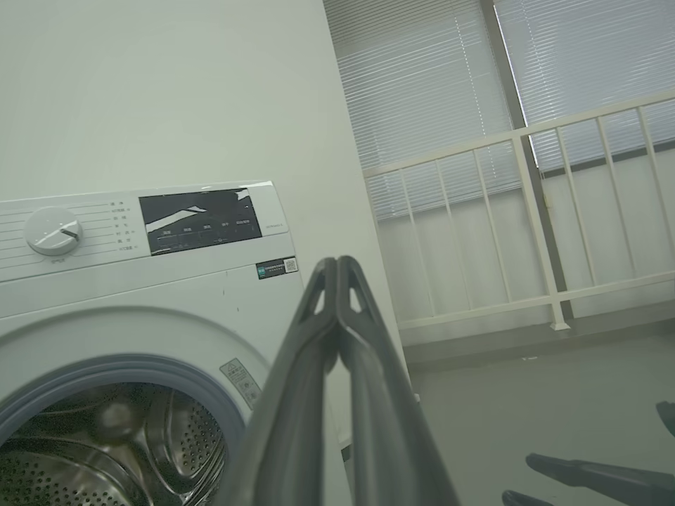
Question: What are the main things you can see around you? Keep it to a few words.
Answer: Washing machine, railing, window blinds, wall, floor, gripper fingers

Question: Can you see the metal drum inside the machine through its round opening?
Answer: Yes, the perforated metal drum is visible through the round opening.

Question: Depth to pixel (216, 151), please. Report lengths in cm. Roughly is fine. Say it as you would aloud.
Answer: One hundred five centimetres

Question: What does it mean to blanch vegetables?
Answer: Boil briefly, then cool in ice water

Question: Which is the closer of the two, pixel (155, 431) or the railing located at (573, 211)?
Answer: Pixel (155, 431)

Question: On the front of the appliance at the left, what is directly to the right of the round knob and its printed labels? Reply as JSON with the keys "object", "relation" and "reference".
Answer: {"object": "dark display panel", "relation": "right of", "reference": "round knob"}

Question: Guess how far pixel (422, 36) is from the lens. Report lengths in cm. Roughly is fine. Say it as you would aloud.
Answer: One hundred ninety centimetres

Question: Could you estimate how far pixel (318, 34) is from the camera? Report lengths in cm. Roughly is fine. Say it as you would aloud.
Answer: One hundred thirty-one centimetres

